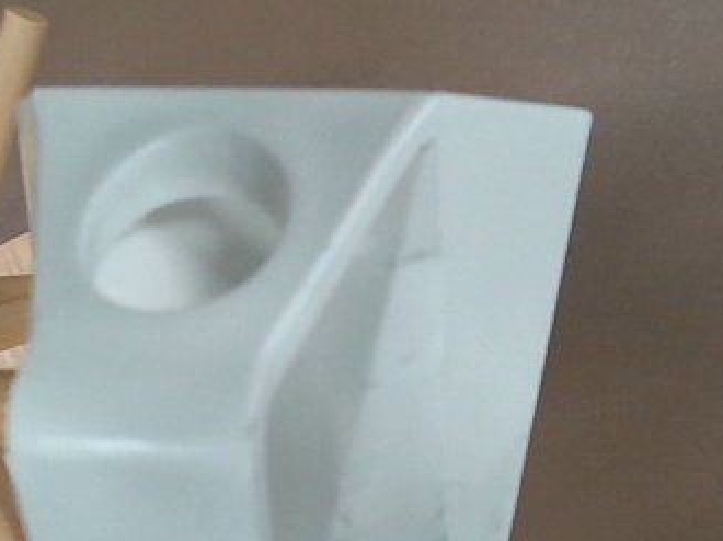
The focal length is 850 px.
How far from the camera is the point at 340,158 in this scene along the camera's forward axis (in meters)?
0.092

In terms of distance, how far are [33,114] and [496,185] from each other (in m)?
0.056

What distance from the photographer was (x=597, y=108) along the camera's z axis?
383 millimetres

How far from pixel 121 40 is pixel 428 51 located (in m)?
0.132

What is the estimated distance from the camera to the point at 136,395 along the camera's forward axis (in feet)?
0.253

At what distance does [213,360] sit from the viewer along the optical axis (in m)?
0.079

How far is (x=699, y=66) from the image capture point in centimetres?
38.7

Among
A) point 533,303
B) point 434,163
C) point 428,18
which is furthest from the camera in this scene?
point 428,18

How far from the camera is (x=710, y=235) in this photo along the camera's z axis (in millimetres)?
389

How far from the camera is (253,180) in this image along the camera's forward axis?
94 mm

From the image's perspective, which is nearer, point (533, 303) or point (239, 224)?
point (239, 224)

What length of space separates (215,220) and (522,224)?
4.2 centimetres

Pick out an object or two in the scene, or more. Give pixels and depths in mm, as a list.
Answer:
- cup [292, 452]: 86 mm

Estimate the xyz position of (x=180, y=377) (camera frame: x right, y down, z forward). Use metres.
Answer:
(-0.017, 0.010, 0.078)

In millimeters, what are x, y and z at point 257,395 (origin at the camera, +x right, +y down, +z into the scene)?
(-10, 11, 77)

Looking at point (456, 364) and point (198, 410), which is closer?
point (198, 410)

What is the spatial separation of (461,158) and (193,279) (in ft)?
0.114

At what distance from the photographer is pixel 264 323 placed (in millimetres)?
81
